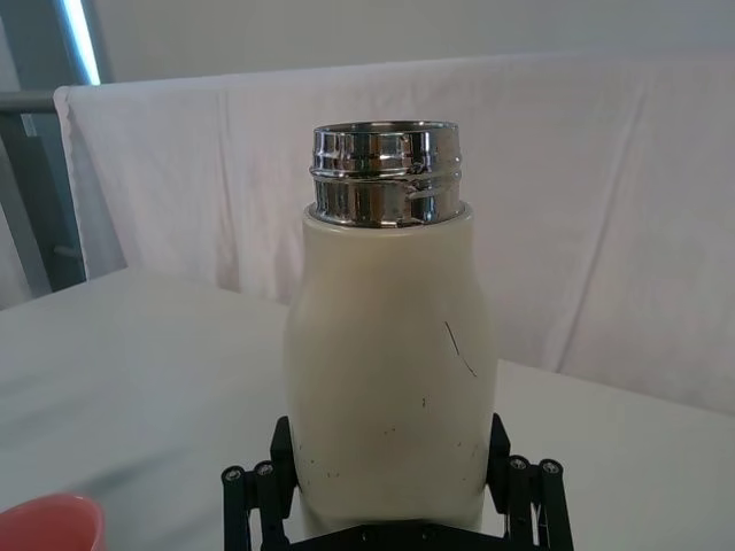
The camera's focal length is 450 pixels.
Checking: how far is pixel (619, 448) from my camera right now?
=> 36.6 cm
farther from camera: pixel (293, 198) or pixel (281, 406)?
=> pixel (293, 198)
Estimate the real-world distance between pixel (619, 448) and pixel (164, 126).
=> 75.8 cm
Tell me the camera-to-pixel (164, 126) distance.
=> 73.0 cm
